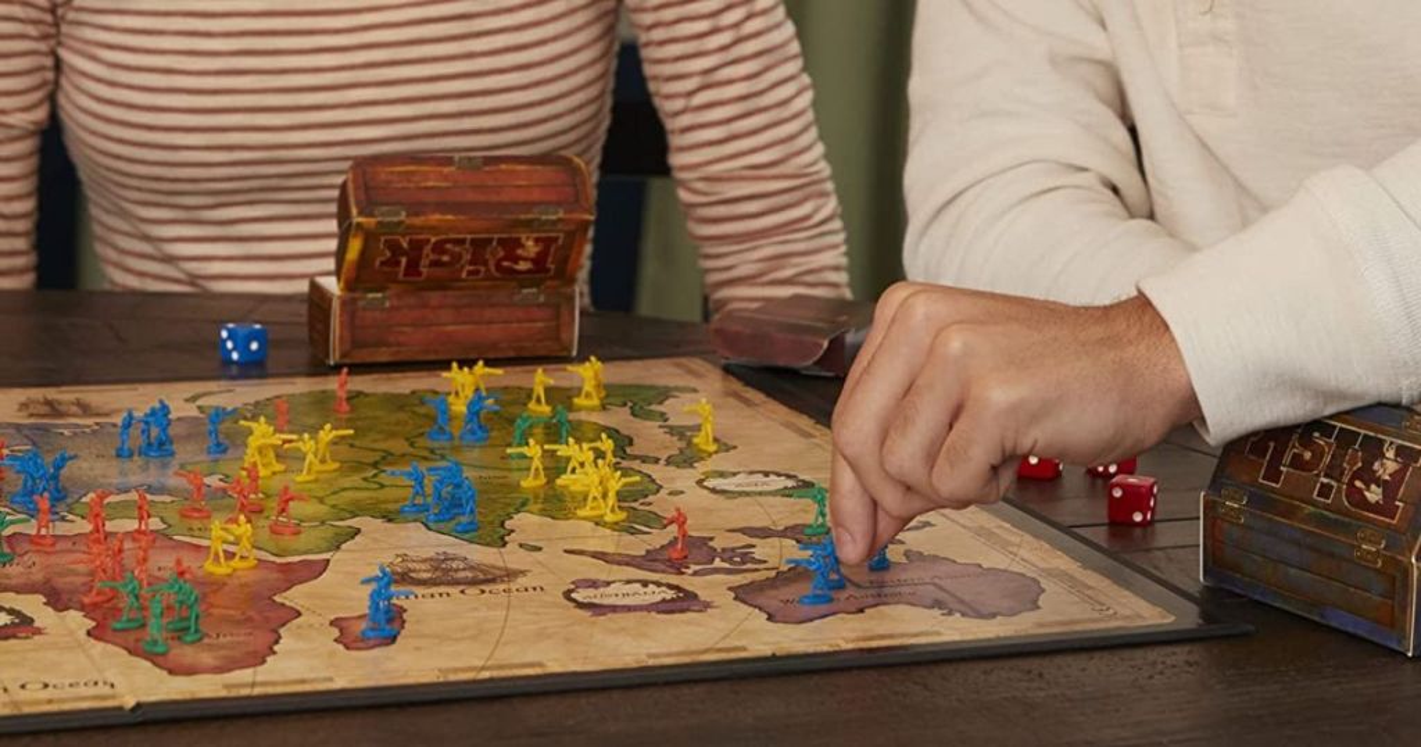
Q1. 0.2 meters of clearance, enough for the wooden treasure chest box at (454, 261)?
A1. Yep.

